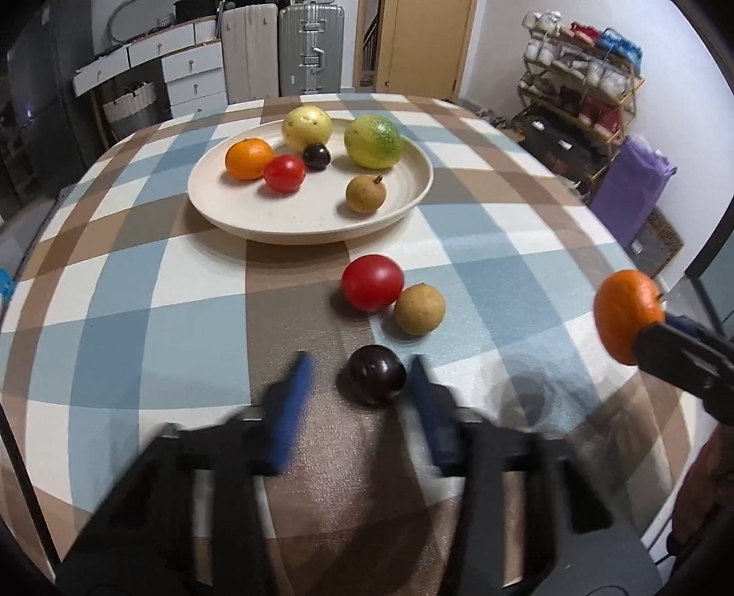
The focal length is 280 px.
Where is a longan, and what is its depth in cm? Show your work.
Location: (419, 308)
Edge pixels: (407, 335), (432, 286)
Span in the image = √((432 − 407)² + (335 − 286)²) = 55 px
Real span ≈ 2.7 cm
Distance = focal length × real span ÷ span in the image = 280 × 2.7 ÷ 55 = 13.7 cm
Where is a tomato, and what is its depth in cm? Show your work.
Location: (373, 282)
Edge pixels: (346, 299), (399, 265)
Span in the image = √((399 − 346)² + (299 − 265)²) = 63 px
Real span ≈ 3.2 cm
Distance = focal length × real span ÷ span in the image = 280 × 3.2 ÷ 63 = 14.2 cm
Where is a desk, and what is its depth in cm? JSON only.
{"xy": [137, 321], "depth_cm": 13.4}
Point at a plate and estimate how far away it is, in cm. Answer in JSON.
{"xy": [293, 215], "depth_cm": 19.4}
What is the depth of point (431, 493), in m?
0.10
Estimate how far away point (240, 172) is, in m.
0.20
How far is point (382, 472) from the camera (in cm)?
10.3
